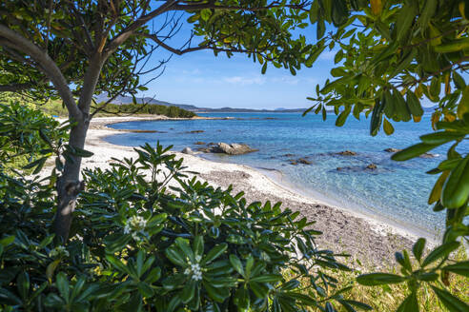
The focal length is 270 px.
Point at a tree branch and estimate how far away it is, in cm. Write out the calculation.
Location: (194, 48)
Edge pixels: (138, 33), (257, 52)
Apparent size = √((257 - 138)² + (52 - 33)²) = 121 px
True size ≈ 129.7 cm
Depth = focal length × true size / apparent size = 270 × 129.7 / 121 = 289.4 cm
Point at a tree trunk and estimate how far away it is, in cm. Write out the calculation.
Location: (74, 162)
Edge pixels: (63, 242), (97, 53)
Apparent size = √((97 - 63)² + (242 - 53)²) = 192 px
True size ≈ 168.4 cm
Depth = focal length × true size / apparent size = 270 × 168.4 / 192 = 236.8 cm
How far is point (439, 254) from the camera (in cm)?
150.9
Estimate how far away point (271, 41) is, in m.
2.974
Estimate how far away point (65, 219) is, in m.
2.324
